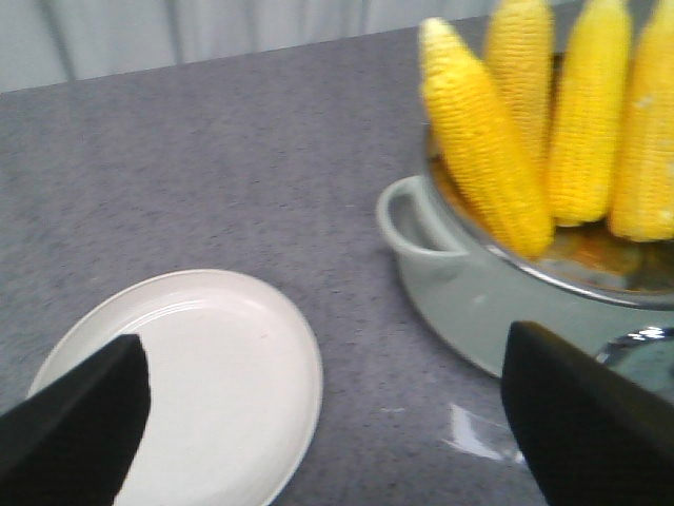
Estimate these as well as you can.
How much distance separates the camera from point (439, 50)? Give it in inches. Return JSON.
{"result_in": 11.8}

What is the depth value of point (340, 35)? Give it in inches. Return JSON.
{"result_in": 27.2}

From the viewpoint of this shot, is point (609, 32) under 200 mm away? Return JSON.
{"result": false}

